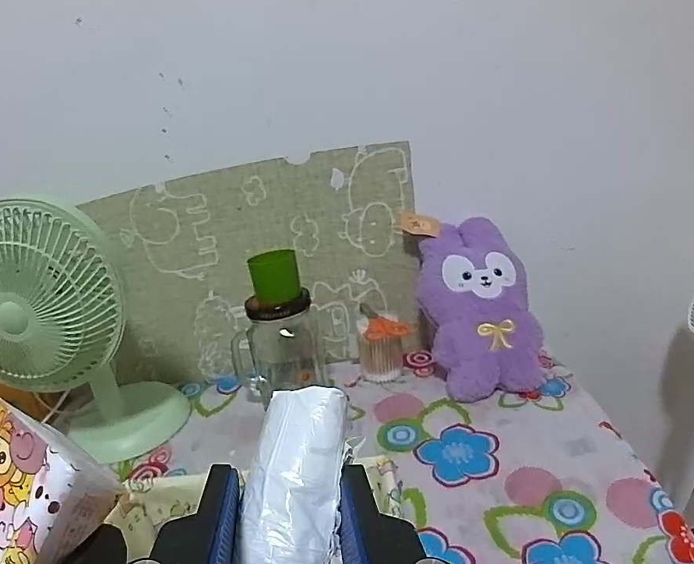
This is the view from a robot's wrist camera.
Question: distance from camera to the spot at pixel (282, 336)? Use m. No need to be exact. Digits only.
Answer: 0.50

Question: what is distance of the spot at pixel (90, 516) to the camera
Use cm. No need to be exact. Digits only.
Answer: 10

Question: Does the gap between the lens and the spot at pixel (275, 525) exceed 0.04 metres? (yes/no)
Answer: Yes.

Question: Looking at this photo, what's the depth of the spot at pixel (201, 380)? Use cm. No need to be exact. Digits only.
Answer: 65

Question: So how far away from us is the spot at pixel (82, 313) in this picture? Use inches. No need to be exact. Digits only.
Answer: 16

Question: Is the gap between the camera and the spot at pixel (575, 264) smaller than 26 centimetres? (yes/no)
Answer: No.

